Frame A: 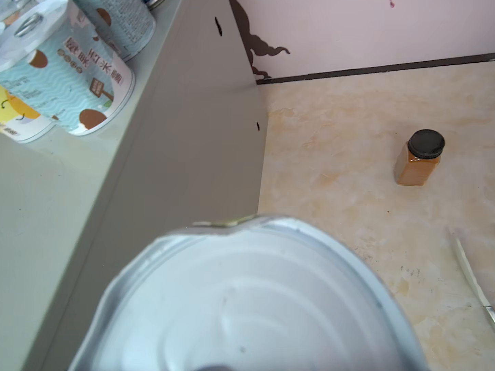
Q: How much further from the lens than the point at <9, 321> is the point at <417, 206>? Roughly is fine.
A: 11 in
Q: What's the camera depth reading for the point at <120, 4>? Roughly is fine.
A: 7 in
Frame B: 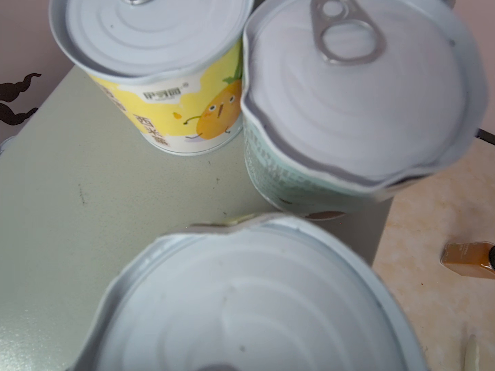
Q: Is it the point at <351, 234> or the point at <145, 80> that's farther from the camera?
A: The point at <351, 234>
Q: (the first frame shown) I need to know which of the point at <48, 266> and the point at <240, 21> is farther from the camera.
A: The point at <240, 21>
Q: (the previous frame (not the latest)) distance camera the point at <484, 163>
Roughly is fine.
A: 16 in
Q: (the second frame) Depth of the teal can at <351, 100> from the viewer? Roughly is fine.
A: 3 in
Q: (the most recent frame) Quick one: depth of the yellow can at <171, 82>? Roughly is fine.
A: 3 in
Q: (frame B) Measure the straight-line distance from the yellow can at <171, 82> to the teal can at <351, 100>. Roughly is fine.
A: 2 in
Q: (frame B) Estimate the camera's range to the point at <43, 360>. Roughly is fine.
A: 4 in
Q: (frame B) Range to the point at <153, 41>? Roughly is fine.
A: 3 in
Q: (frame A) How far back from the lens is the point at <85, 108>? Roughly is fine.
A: 7 in
